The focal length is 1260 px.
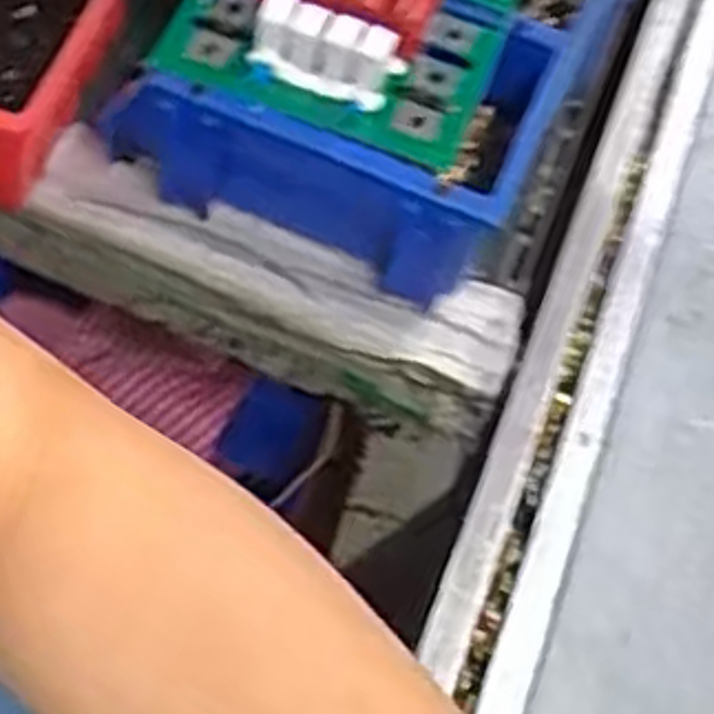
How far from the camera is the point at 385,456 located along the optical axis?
1.700ft

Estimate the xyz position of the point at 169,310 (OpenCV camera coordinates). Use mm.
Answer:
(-75, -19, 503)

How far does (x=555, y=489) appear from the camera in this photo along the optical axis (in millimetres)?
495

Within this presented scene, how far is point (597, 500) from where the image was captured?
49.4 centimetres

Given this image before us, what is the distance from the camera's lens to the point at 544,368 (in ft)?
1.710

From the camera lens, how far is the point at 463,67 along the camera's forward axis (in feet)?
1.508

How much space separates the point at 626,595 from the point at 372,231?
0.541 feet

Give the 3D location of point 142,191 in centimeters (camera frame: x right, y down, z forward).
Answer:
(-8.7, -6.7, 50.5)

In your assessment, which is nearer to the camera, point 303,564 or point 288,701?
point 288,701

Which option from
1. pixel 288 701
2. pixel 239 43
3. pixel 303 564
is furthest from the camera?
pixel 239 43

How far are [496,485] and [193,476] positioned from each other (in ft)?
0.626

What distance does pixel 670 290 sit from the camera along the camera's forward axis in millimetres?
557

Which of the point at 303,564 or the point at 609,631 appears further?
the point at 609,631

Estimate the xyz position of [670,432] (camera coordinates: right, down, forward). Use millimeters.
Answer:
(126, 29, 513)

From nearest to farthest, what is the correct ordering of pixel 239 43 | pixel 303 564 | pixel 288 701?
pixel 288 701
pixel 303 564
pixel 239 43

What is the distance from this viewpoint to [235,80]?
1.452 ft

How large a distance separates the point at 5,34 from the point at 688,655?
36.7 cm

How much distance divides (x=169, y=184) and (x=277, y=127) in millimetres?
72

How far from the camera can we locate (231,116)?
448 millimetres

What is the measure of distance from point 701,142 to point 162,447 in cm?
39.9

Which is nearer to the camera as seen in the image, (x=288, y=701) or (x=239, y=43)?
(x=288, y=701)

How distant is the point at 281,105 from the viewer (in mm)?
442

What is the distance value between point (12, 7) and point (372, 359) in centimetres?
22.5
